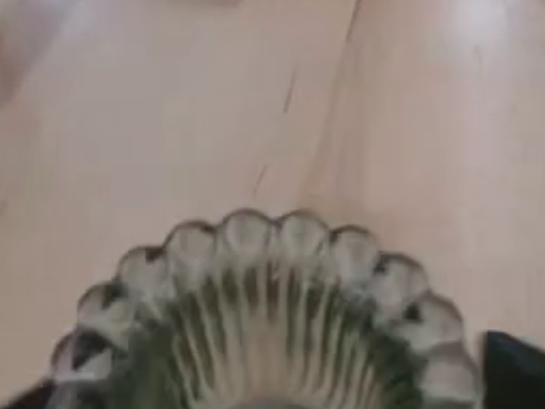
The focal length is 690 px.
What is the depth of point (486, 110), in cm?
23.1
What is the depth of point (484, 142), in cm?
22.1
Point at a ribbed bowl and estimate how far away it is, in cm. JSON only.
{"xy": [270, 380], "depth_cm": 8.2}
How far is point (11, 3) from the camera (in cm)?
29.4
